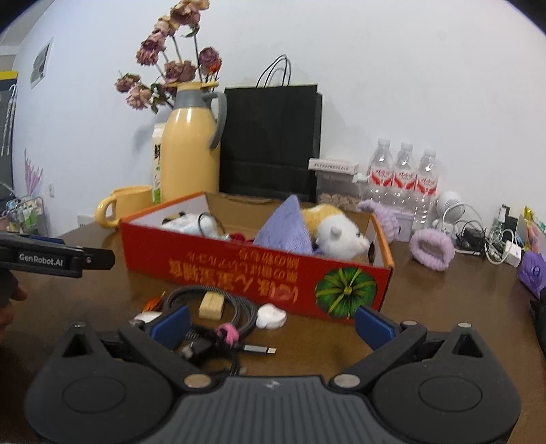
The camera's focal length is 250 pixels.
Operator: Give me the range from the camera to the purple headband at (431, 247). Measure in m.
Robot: approx. 0.382 m
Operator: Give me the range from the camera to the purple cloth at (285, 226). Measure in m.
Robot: approx. 0.317 m
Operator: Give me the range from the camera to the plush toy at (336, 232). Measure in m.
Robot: approx. 0.277 m
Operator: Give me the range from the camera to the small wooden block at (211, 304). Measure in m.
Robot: approx. 0.239 m
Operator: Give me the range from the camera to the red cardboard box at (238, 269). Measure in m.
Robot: approx. 0.252 m
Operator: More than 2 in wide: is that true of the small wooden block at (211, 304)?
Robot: no
